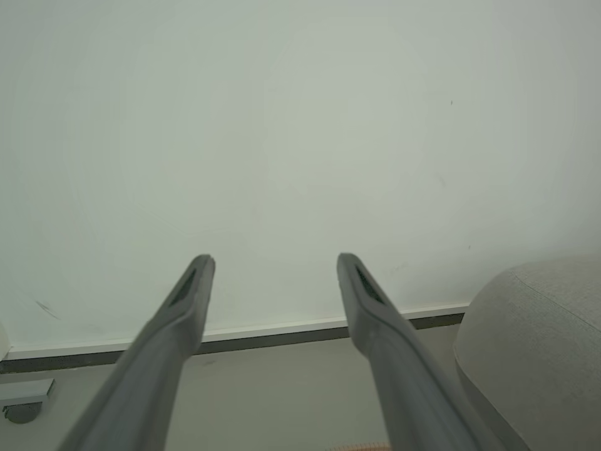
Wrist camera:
Input: From where this photo was taken, how far away is the surface at 65,228?
a) 56 inches b) 22 inches c) 35 inches
Output: b) 22 inches
Input: How much is the distance from the surface at 339,347 to the surface at 586,323?
a) 10 inches b) 20 inches c) 39 inches
Output: b) 20 inches
Input: Let me know how far beyond the surface at 34,55 the surface at 76,396 sits along the viewing direction.
a) 14 inches b) 9 inches c) 6 inches
Output: c) 6 inches
Input: Depth of the surface at 339,347 from the viewer?
a) 32 inches b) 147 inches c) 69 inches d) 315 inches
Output: a) 32 inches
Input: What's the camera depth reading for the surface at 28,431?
a) 11 inches b) 20 inches c) 37 inches d) 6 inches
Output: b) 20 inches
Input: Guess how far the surface at 586,323 is from the lens.
a) 52 inches b) 18 inches c) 37 inches d) 26 inches
Output: b) 18 inches
Input: depth from camera for the surface at 352,155
a) 54 inches b) 26 inches c) 113 inches
Output: b) 26 inches
